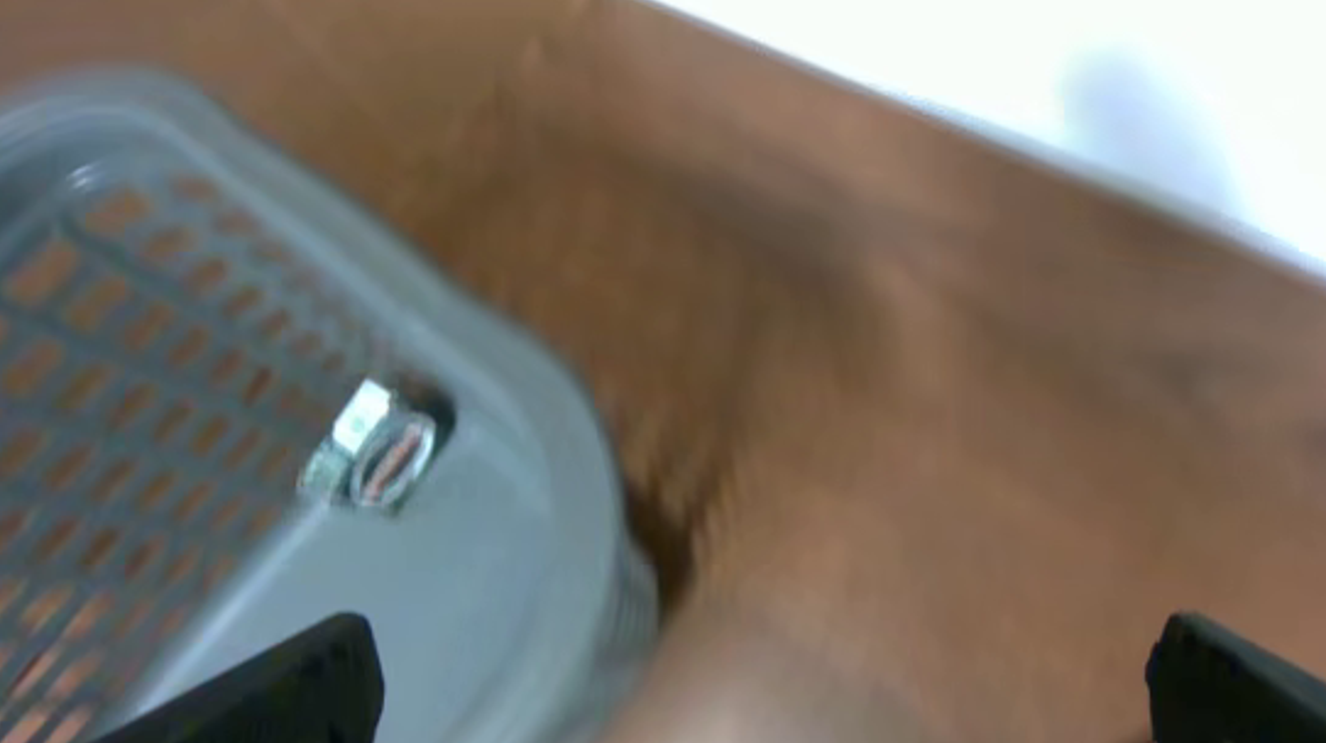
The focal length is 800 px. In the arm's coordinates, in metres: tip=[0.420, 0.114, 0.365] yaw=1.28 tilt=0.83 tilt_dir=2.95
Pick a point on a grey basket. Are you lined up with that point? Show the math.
Grey basket: at (189, 404)
Going straight down, the gripper lands at: (821, 678)
Offset right in the picture: about -0.300 m
Offset up in the picture: about 0.119 m
Picture right, in the arm's axes = (cos(yaw), sin(yaw)) = (cos(1.28), sin(1.28)) = (0.287, 0.958)
Picture up, in the arm's axes = (-sin(yaw), cos(yaw)) = (-0.958, 0.287)
Move = offset right * picture right + offset up * picture up = -0.300 * (0.287, 0.958) + 0.119 * (-0.958, 0.287) = (-0.200, -0.253) m
New position = tip + move = (0.420, 0.114) + (-0.200, -0.253) = (0.220, -0.139) m
Distance to move = sqrt((-0.200)^2 + (-0.253)^2) = 0.323 m
Lined up (within 0.02 m)? 0.323 >= 0.02, so no
